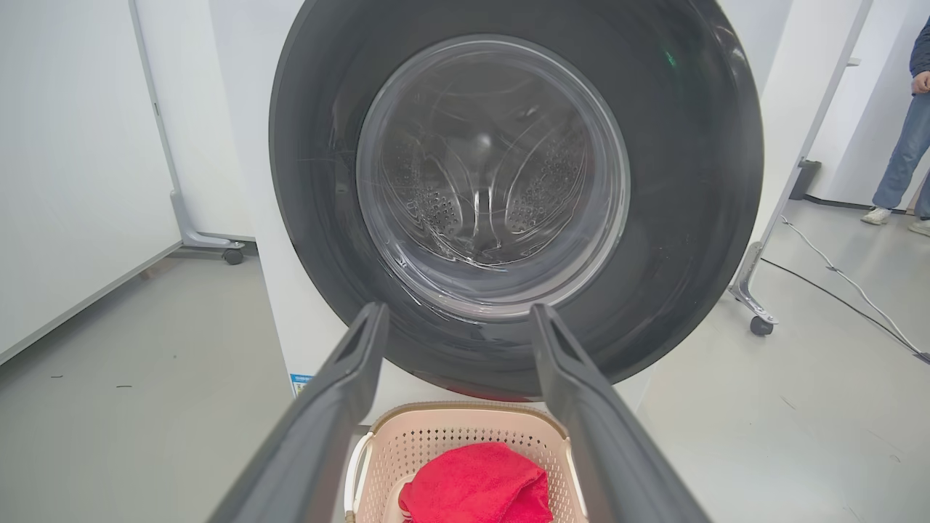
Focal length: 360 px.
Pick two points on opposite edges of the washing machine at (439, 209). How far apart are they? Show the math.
Real size: about 50.7 cm
Edges: (251, 209), (755, 209)
Size in pixels = 755 - 251 = 504 px
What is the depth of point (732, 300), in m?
1.164
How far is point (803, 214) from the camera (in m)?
2.223
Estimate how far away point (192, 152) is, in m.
0.958
